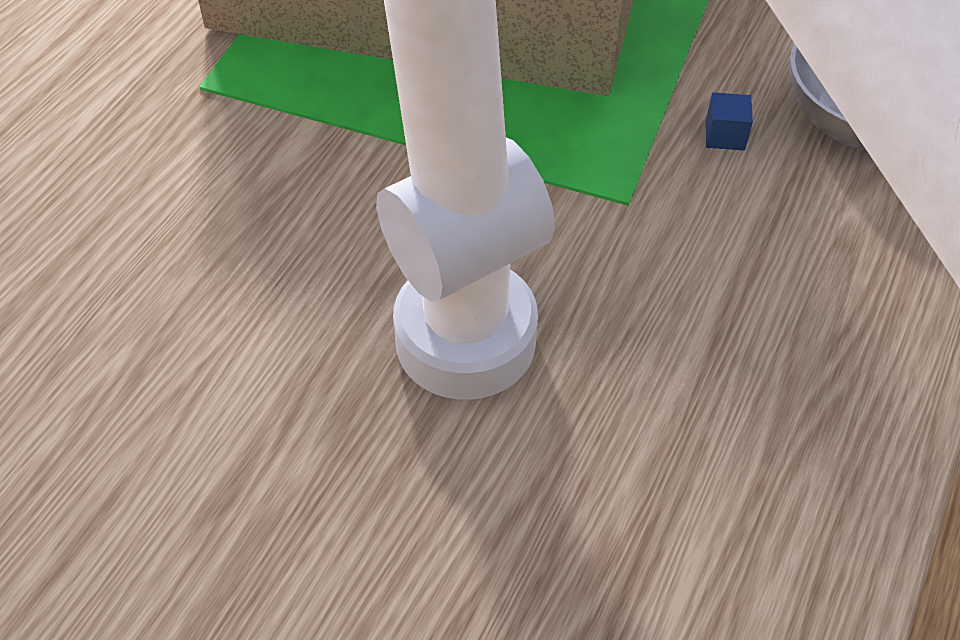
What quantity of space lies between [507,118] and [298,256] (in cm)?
17.9

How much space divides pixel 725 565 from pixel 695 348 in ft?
0.45

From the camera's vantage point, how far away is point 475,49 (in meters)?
0.48

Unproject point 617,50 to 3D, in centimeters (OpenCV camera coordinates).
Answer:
(9.4, -18.5, 77.4)

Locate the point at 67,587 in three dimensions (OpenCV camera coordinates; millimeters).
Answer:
(-209, 136, 573)

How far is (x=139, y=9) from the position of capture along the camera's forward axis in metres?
0.84

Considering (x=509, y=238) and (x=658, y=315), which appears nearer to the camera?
(x=509, y=238)

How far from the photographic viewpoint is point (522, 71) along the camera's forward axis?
30.97 inches

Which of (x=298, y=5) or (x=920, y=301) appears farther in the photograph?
(x=298, y=5)

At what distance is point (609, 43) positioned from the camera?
2.459 ft

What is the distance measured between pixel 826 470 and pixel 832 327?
99mm

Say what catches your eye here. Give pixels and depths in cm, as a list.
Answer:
- block (728, 121): 74.0 cm

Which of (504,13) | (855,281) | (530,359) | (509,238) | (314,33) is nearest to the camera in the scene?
(509,238)

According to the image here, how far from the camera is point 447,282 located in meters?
0.55

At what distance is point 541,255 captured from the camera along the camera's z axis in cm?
70.4

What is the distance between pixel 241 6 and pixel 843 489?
0.52 m

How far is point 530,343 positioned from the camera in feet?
2.07

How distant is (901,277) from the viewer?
696mm
